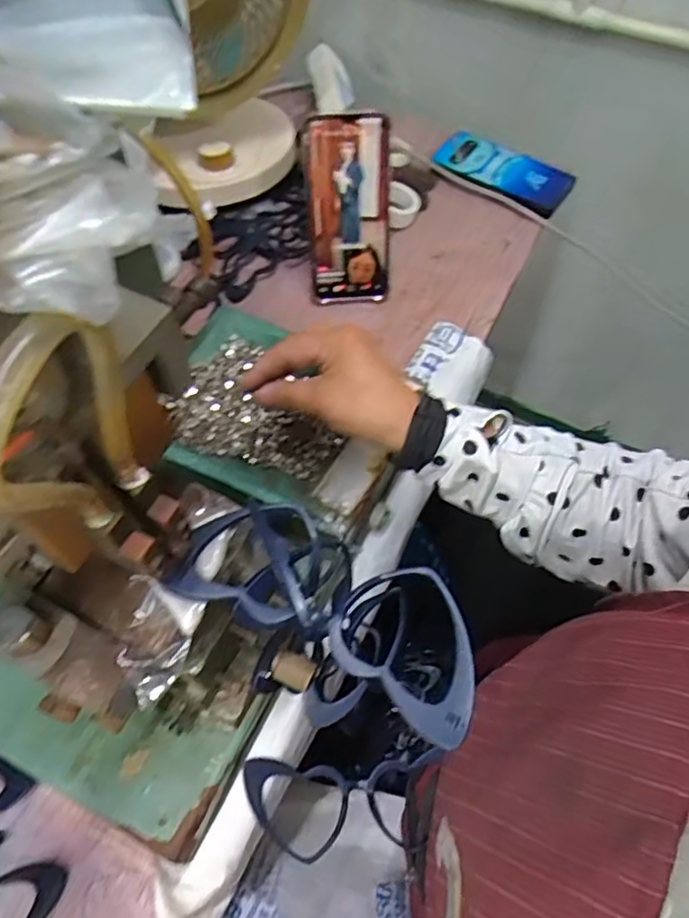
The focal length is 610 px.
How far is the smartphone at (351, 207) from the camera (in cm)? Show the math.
Edges: (346, 112), (345, 303)
Real size across the view ≈ 18.0 cm
Apparent size = sqrt((346 - 345)^2 + (303 - 112)^2) = 191 px
Distance = focal length * real size / apparent size = 610 * 18.0 / 191 = 57.5 cm
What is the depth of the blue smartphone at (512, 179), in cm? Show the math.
Edges: (444, 142), (564, 200)
Real size across the view ≈ 15.6 cm
Apparent size = sqrt((564 - 444)^2 + (200 - 142)^2) = 133 px
Distance = focal length * real size / apparent size = 610 * 15.6 / 133 = 71.5 cm
